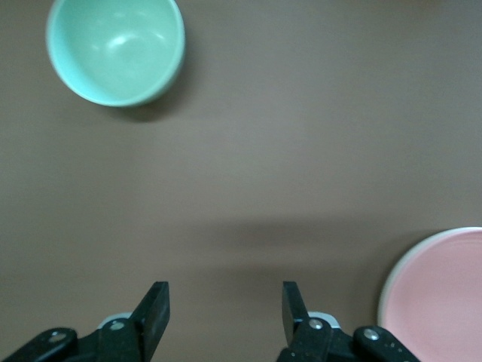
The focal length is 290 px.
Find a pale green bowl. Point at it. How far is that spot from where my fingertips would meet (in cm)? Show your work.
Where the fingertips would meet: pixel (225, 294), depth ≈ 16.4 cm
Pale green bowl: pixel (115, 49), depth ≈ 32.7 cm
Forward = object depth - fingertip depth = 32.7 - 16.4 = 16.3 cm
Right of the fingertips ≈ -13.4 cm
Down from the fingertips ≈ -21.5 cm
Total distance = √(forward² + right² + down²) = √(16.3² + (-13.4)² + (-21.5)²) = 30.1 cm
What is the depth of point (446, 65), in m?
0.32
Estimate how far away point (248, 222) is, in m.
0.34
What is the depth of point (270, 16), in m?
0.33
